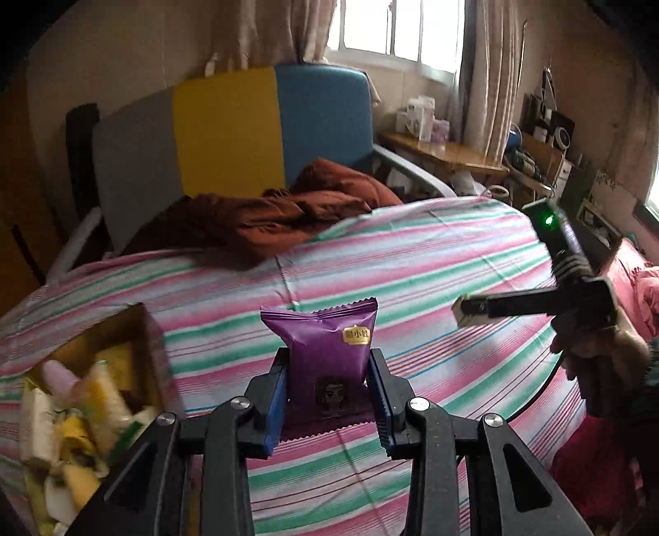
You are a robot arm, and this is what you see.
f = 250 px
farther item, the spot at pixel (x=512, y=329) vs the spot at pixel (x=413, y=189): The spot at pixel (x=413, y=189)
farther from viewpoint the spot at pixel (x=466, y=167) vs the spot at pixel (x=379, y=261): The spot at pixel (x=466, y=167)
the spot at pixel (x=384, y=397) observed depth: 8.2 cm
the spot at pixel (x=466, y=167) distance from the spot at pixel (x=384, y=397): 106.1 cm
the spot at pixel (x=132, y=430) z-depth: 13.7 cm
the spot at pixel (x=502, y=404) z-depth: 21.5 cm
